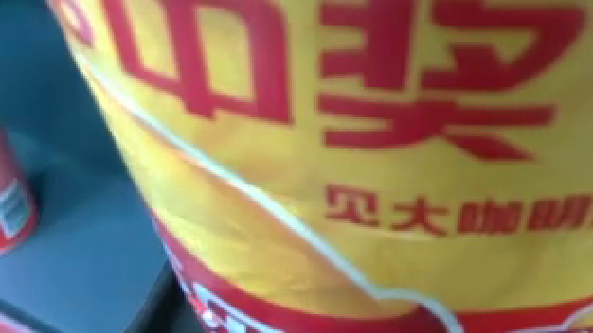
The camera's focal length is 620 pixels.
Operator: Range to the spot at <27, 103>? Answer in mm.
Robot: 566
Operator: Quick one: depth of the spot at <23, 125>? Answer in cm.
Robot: 54.0
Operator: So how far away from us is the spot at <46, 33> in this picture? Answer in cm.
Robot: 65.3
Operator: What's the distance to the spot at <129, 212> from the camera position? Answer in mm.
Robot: 470
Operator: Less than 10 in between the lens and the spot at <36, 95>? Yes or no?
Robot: no
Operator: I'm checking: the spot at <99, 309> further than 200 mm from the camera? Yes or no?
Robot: yes
